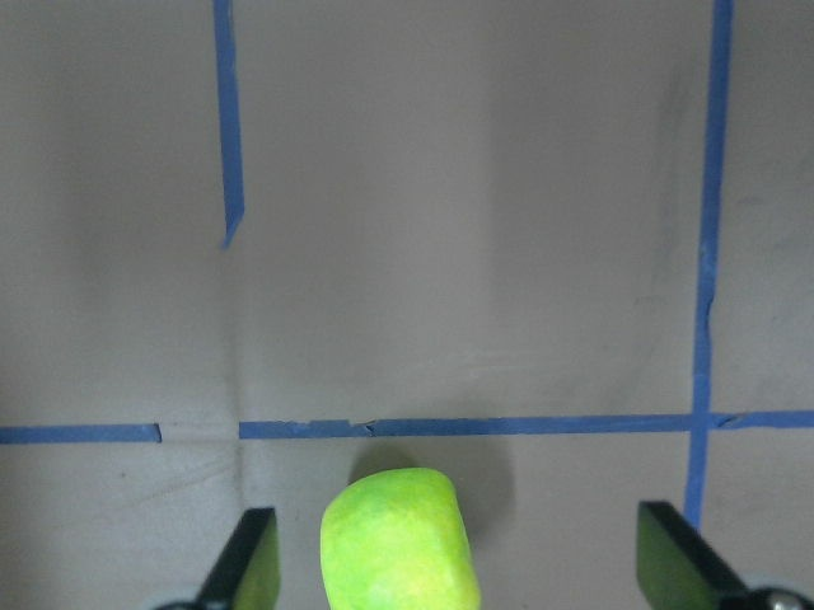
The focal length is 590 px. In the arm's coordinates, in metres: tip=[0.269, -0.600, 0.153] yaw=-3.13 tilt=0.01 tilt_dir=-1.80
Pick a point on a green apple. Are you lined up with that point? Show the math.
Green apple: at (394, 552)
Going straight down, the gripper lands at: (432, 383)
Error right in the image ~ -0.020 m
Error up in the image ~ -0.063 m
Image right, in the arm's axes = (cos(yaw), sin(yaw)) = (cos(-3.13), sin(-3.13)) = (-1.000, -0.012)
Image up, in the arm's axes = (-sin(yaw), cos(yaw)) = (0.012, -1.000)
Move = error right * image right + error up * image up = -0.020 * (-1.000, -0.012) + (-0.063) * (0.012, -1.000) = (0.019, 0.063) m
New position = tip + move = (0.269, -0.600) + (0.019, 0.063) = (0.288, -0.537) m
Length of the move = sqrt(0.019**2 + 0.063**2) = 0.066 m
Lined up (within 0.02 m)? 0.066 >= 0.02, so no
